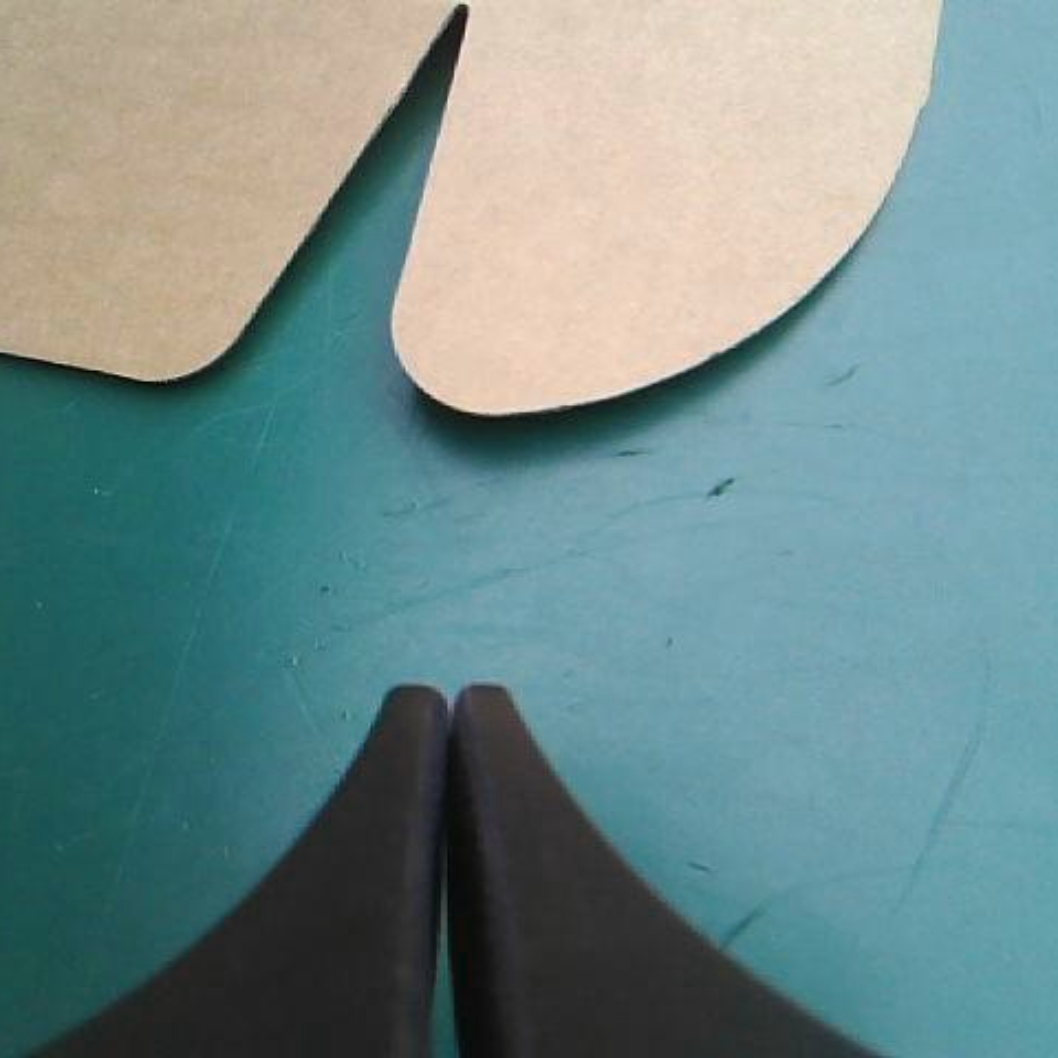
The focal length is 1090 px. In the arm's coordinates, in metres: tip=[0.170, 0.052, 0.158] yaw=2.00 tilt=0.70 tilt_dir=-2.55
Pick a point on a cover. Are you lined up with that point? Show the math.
Cover: pixel (62, 221)
Going straight down, the gripper lands at: (494, 797)
Offset right in the image ≈ -0.097 m
Offset up in the image ≈ 0.122 m
Image right, in the arm's axes = (cos(yaw), sin(yaw)) = (cos(2.00), sin(2.00)) = (-0.416, 0.909)
Image up, in the arm's axes = (-sin(yaw), cos(yaw)) = (-0.909, -0.416)
Move = offset right × image right + offset up × image up = -0.097 × (-0.416, 0.909) + 0.122 × (-0.909, -0.416) = (-0.071, -0.139) m
New position = tip + move = (0.170, 0.052) + (-0.071, -0.139) = (0.099, -0.087) m
Length of the move = √((-0.071)² + (-0.139)²) = 0.156 m
Lined up (within 0.02 m)? 0.156 ≥ 0.02, so no
